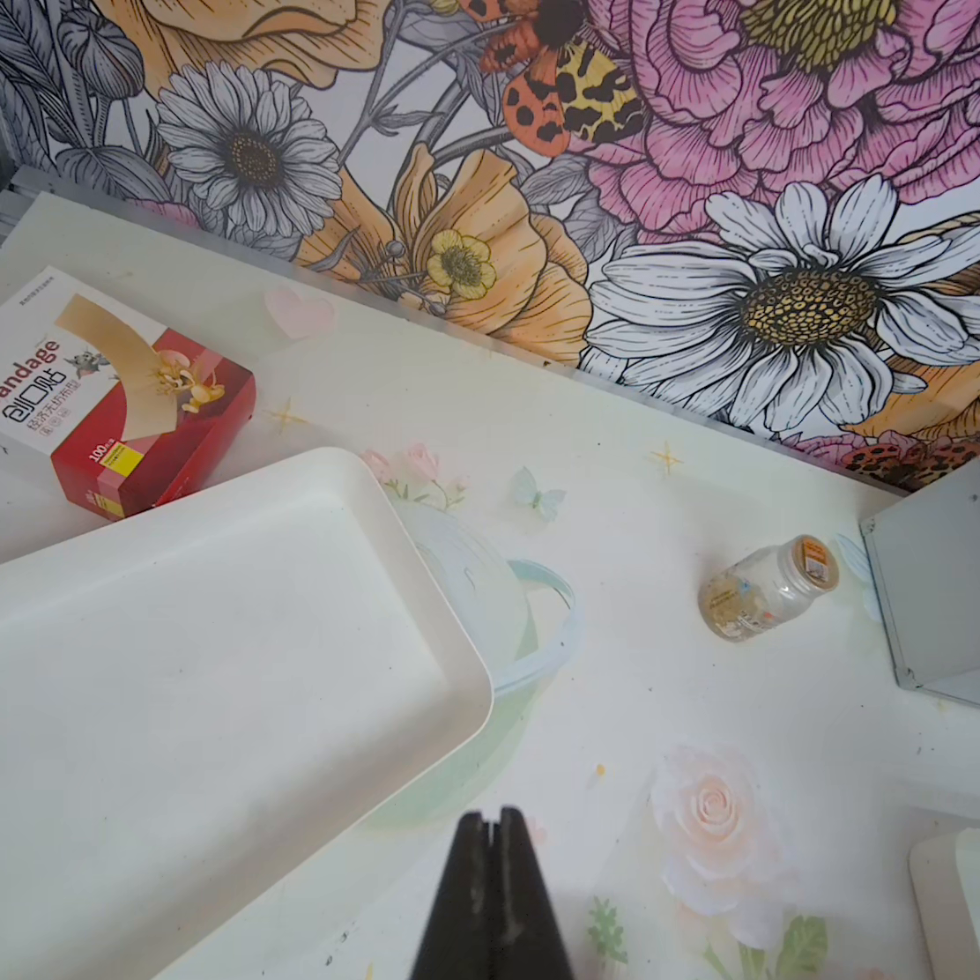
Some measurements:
1. If the camera were level and pointing due north, would the jar be toward the west or east?
east
2. After mirroring the image left-to-right, is the jar on the left or right side?
left
